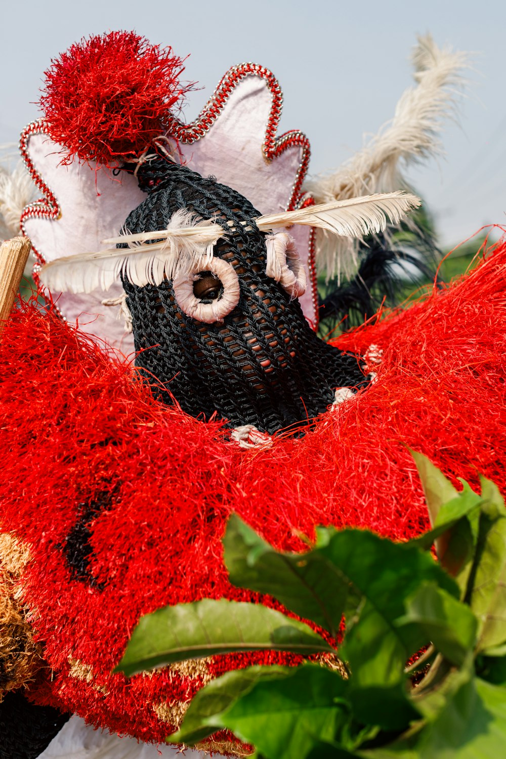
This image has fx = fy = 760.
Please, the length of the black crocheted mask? 12.8 inches
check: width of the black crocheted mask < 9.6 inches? yes
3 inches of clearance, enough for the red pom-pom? no
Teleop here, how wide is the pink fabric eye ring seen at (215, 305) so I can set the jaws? 2.6 inches
